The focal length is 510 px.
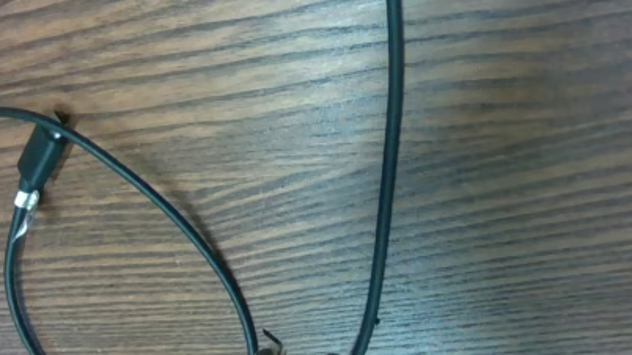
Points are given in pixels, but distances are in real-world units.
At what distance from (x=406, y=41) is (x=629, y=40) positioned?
0.057 meters

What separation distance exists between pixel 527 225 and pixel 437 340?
0.163 ft

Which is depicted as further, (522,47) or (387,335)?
(387,335)

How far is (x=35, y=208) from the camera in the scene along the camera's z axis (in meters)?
0.186

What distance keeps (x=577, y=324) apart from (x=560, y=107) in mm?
69

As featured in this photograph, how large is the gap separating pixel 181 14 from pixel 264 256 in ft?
0.272

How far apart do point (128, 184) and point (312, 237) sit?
0.068m

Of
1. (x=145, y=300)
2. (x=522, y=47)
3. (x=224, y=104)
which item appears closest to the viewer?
(x=522, y=47)

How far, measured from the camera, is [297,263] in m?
0.173

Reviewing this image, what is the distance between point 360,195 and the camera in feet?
0.529

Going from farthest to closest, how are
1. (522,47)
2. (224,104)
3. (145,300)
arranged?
1. (145,300)
2. (224,104)
3. (522,47)

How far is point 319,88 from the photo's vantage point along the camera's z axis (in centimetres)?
15.4

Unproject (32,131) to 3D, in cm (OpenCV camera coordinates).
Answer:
(-9.9, -1.6, 17.6)

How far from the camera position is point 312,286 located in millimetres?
175

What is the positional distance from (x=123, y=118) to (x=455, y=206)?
0.112 meters

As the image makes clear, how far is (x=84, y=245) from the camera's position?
7.53 inches

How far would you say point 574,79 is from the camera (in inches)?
5.44

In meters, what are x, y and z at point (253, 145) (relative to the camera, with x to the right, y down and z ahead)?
(-0.020, -0.010, 0.164)

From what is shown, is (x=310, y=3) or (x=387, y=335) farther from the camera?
(x=387, y=335)

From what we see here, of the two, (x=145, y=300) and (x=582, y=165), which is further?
(x=145, y=300)

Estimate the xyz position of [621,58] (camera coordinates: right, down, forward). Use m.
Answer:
(0.080, -0.031, 0.134)

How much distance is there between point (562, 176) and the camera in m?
0.146

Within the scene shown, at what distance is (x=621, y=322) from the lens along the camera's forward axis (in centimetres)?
15.5
